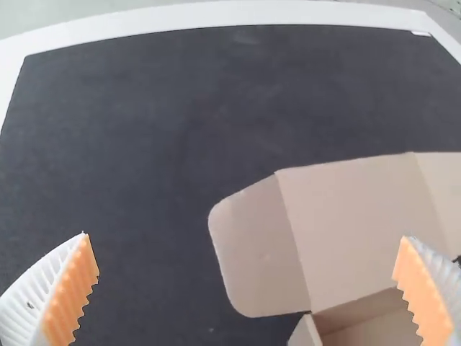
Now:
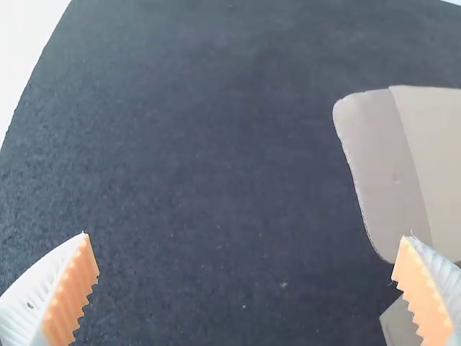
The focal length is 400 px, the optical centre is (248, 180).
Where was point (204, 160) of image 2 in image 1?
[144, 232]
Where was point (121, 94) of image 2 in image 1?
[73, 175]
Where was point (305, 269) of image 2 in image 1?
[227, 316]
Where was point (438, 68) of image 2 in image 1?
[357, 109]
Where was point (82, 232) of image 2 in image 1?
hidden
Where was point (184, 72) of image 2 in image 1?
[122, 149]
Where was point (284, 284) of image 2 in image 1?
[212, 329]
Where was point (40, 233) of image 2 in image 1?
hidden
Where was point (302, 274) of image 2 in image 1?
[225, 320]
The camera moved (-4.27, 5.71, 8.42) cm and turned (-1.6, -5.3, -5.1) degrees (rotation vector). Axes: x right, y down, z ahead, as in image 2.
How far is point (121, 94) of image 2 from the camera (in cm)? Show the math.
In image 1: (73, 175)
Lens distortion: too large to triangulate
Estimated depth: about 42.1 cm
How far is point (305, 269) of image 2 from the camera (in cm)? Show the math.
In image 1: (227, 316)
Lens distortion: too large to triangulate
Estimated depth: about 30.8 cm
